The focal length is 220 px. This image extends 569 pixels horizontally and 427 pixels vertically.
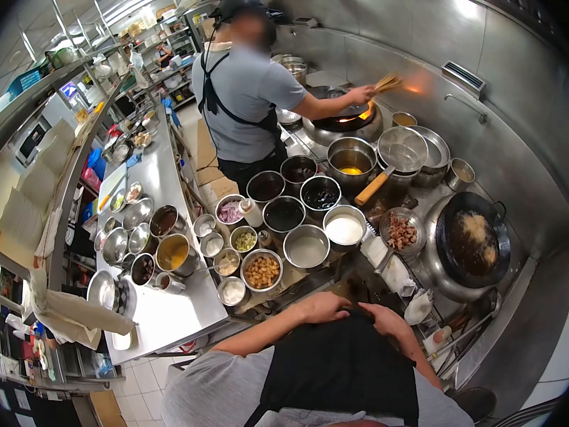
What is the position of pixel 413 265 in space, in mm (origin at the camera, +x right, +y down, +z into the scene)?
(572, 226, 827)

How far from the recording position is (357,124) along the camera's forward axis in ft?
3.71

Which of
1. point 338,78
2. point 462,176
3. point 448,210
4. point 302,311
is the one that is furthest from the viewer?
point 338,78

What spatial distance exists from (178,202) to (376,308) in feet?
3.32

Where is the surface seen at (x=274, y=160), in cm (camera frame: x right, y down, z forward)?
(-5.0, -25.6, 103.0)

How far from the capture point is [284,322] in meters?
0.44

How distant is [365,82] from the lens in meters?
1.29

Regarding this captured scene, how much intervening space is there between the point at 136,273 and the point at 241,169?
0.70 metres

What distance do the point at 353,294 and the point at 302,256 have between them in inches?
28.26

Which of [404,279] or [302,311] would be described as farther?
[404,279]

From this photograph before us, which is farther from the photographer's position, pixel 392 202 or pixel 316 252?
pixel 392 202

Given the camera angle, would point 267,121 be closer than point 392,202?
Yes

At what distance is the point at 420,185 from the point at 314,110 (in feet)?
2.17

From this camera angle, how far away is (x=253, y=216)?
2.823ft

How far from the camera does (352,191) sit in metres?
0.96

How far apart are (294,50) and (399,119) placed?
1.22 meters

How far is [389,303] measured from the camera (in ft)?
2.73

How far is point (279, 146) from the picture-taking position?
1026 millimetres

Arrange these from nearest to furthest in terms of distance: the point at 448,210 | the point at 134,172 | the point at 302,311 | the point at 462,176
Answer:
1. the point at 302,311
2. the point at 448,210
3. the point at 462,176
4. the point at 134,172

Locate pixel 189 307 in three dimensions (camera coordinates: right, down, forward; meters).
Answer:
(-0.385, 0.382, 0.767)

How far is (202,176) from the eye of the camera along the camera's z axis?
211.2 centimetres

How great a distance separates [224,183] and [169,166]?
2.803 ft

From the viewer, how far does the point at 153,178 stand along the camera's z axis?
1213 millimetres
